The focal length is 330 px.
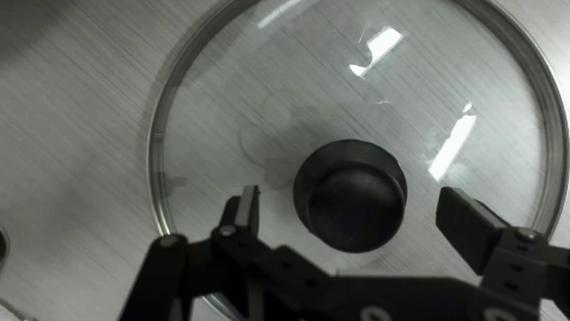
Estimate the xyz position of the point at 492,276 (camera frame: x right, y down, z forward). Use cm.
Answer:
(5.6, 3.1, 8.9)

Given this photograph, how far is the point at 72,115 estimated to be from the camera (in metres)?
0.218

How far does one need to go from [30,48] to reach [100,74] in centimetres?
4.8

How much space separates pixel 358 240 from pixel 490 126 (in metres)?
0.110

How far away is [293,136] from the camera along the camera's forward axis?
0.207m

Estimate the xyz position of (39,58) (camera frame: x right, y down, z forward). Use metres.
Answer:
(-0.160, -0.067, 0.211)

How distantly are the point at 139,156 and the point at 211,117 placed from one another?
0.189 ft

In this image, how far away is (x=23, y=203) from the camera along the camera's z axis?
0.236m

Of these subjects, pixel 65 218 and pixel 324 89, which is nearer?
pixel 324 89

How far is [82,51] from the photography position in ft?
0.682

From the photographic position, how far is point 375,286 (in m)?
0.093

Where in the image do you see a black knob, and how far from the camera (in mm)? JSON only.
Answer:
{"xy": [356, 207], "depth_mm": 157}

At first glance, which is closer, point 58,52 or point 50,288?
point 58,52

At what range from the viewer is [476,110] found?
0.193 m

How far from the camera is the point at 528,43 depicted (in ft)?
0.598

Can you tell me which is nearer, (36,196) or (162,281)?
(162,281)

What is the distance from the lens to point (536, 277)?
0.088 metres

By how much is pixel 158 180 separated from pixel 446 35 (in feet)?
0.656
